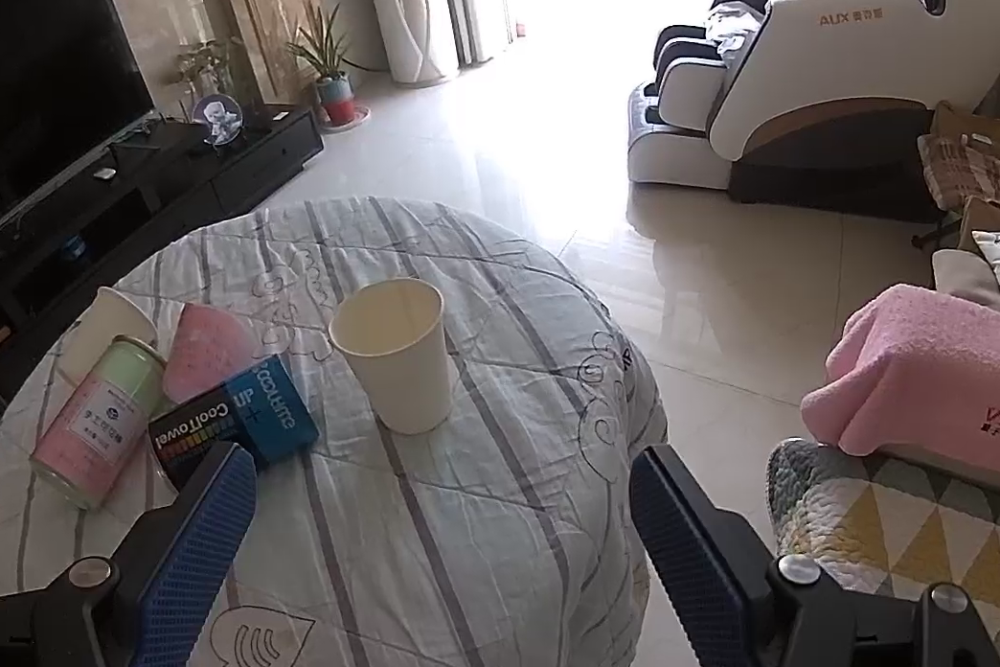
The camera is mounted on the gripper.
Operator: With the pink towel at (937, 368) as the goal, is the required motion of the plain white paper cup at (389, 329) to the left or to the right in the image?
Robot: Right.
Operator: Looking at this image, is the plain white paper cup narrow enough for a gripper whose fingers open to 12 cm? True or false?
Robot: True.
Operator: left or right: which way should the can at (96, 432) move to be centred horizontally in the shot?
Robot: Right.
